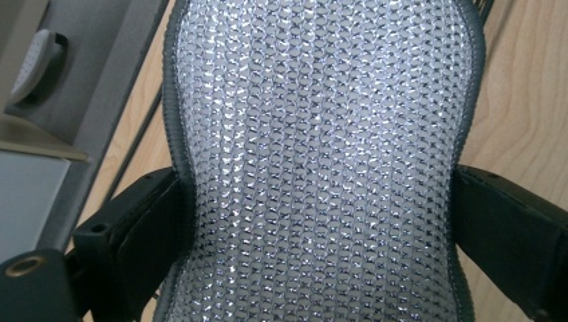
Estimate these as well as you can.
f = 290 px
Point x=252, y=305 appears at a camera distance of 8.0cm.
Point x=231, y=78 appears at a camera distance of 7.8cm.
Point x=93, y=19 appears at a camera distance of 137.9cm.
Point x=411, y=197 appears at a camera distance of 8.1cm.
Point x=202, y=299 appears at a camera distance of 8.1cm.
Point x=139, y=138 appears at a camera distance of 32.7cm.
